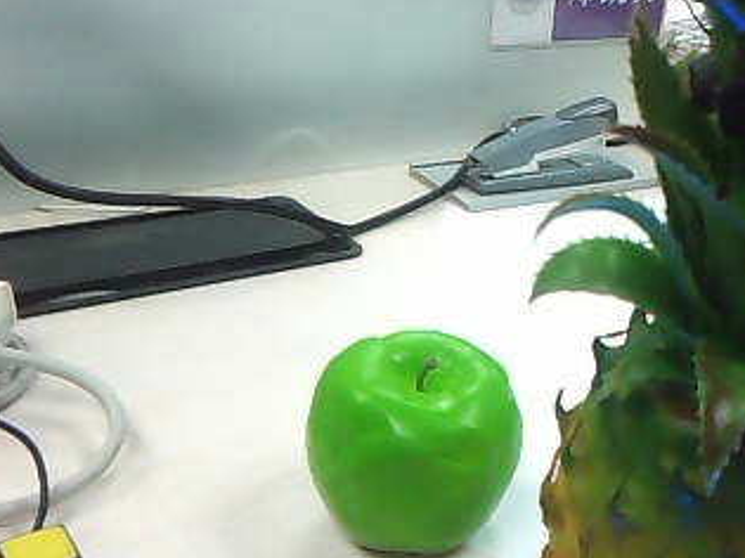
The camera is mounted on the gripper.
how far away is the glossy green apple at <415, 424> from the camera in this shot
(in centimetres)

36 centimetres.

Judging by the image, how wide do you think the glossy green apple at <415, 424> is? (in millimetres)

75 millimetres.

